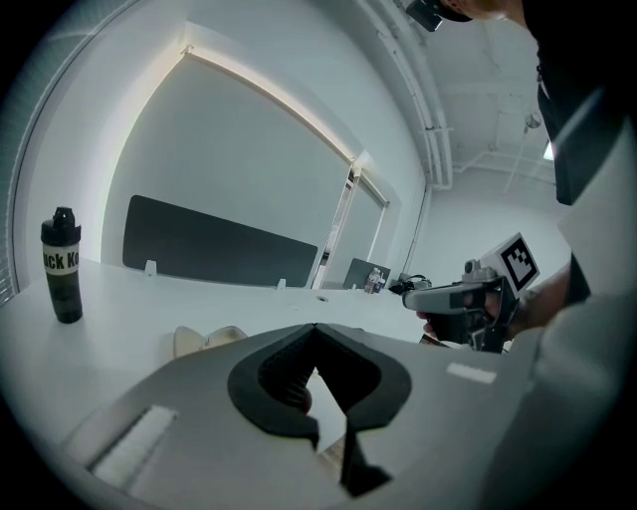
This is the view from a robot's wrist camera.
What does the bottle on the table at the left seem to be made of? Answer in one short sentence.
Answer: It seems to be made of plastic.
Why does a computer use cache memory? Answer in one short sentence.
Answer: It keeps often-used data close to the processor so it can be reached faster.
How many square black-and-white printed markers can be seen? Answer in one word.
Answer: One
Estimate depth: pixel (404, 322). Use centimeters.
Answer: 77.6
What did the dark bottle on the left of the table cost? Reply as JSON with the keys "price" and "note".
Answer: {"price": null, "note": "The photo can't show what the bottle cost."}
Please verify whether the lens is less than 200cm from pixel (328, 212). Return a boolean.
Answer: True
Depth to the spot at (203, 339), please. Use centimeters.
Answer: 25.0
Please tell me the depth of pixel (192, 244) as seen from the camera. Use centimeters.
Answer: 43.4
